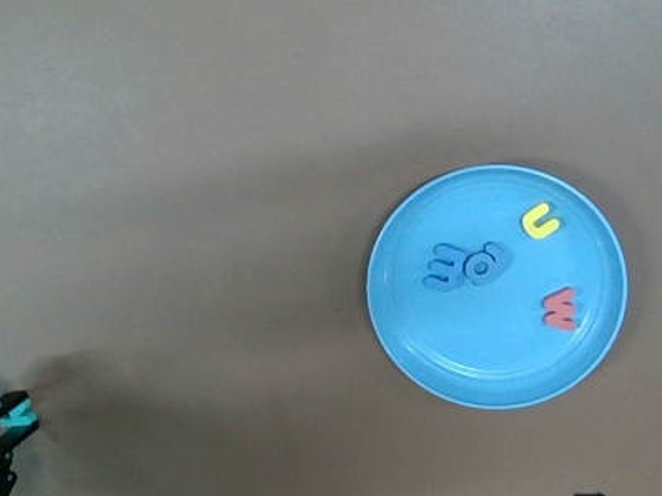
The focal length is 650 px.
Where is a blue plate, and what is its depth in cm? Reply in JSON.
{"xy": [496, 285], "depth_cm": 51.3}
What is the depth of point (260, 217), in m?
0.518
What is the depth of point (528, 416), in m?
0.552
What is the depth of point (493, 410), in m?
0.554
